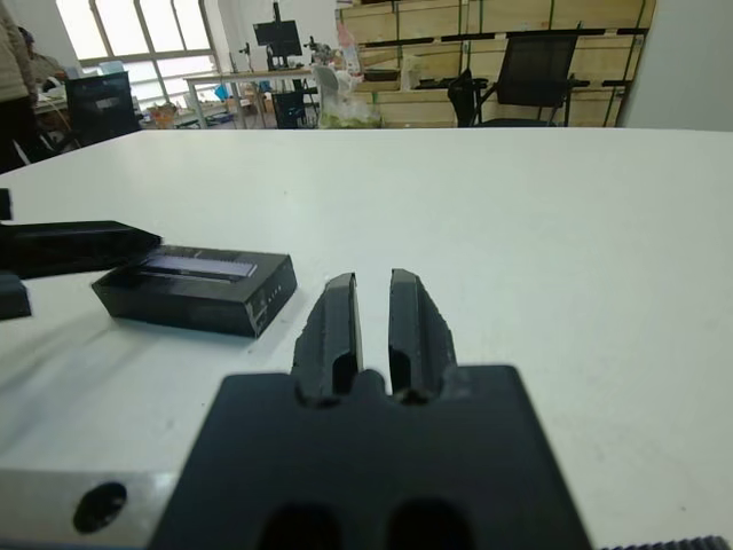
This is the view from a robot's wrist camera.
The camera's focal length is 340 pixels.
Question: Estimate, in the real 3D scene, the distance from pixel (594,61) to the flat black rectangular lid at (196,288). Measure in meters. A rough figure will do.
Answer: The distance is about 2.68 meters.

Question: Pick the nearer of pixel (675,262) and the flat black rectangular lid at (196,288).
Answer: Closer: the flat black rectangular lid at (196,288)

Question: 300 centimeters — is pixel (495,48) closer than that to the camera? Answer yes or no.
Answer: yes

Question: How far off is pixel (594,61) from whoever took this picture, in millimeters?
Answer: 2009 millimeters.

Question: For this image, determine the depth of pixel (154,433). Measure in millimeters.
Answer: Looks like 149 millimeters.

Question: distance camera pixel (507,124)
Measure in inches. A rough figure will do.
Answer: 77 inches.

